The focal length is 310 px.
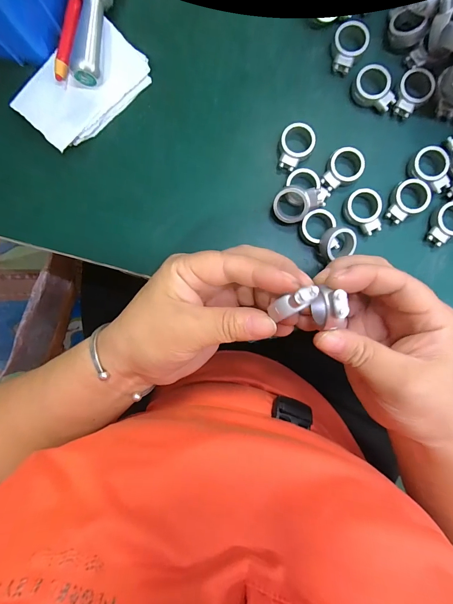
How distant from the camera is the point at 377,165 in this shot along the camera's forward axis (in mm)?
238

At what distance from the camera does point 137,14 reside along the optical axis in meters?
0.237

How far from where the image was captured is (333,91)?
23.9 centimetres

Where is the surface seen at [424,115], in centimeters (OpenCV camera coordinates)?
(15.3, -14.4, 23.8)

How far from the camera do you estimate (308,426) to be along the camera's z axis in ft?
0.897

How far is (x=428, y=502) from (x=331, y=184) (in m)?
0.240

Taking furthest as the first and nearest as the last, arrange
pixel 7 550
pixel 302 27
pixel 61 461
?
pixel 302 27 > pixel 61 461 > pixel 7 550

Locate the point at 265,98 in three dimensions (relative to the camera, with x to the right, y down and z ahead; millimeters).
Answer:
(31, -160, 242)

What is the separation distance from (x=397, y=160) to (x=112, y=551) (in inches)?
11.91

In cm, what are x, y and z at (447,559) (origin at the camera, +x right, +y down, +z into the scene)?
(11.5, 13.4, 16.0)

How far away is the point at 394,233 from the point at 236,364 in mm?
196

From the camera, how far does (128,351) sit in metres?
0.180

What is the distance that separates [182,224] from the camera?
9.50 inches

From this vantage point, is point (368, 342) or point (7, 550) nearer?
point (7, 550)

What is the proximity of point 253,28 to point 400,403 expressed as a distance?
28.9cm

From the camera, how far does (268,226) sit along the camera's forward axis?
24.3 centimetres

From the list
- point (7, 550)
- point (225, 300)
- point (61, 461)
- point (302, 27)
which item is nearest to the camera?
point (7, 550)

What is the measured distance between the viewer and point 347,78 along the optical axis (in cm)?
23.7

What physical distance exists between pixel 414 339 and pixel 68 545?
19.3cm

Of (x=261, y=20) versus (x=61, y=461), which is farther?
(x=261, y=20)

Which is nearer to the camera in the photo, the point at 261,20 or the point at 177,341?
the point at 177,341

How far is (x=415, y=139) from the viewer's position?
24.0 centimetres
